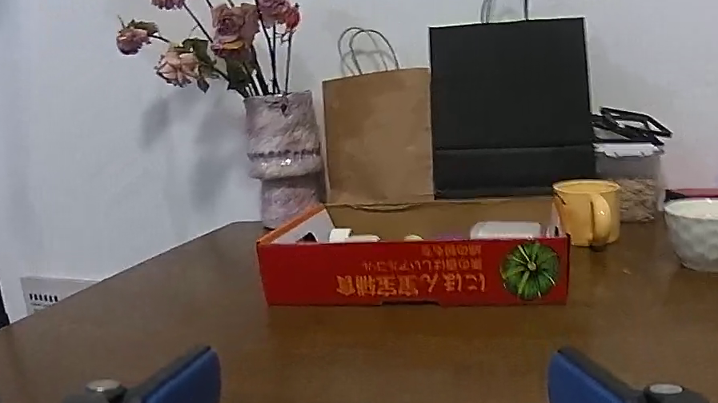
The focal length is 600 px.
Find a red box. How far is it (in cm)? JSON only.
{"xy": [445, 267], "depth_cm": 58.9}
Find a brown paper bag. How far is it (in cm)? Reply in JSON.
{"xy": [378, 152], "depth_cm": 101.5}
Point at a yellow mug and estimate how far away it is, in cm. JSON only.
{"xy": [587, 202], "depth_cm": 75.9}
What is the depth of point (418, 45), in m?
1.026
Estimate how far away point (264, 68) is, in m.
1.061
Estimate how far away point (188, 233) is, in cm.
124.8
